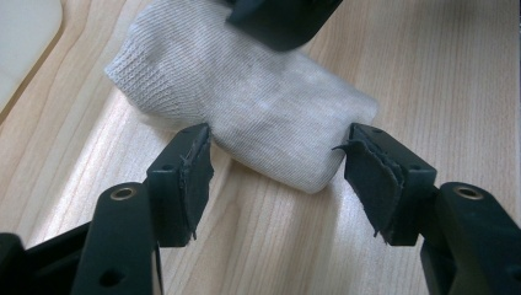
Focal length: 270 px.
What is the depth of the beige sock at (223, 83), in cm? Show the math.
True span ≈ 7.5 cm
Edge pixels: (131, 25), (341, 158)
Span in the image = √((341 - 131)² + (158 - 25)²) = 249 px
Depth = focal length · true span / span in the image = 270 · 7.5 / 249 = 8.1 cm
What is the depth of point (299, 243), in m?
0.110
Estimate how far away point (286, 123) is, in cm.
8.8
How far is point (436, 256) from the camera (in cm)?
6.3
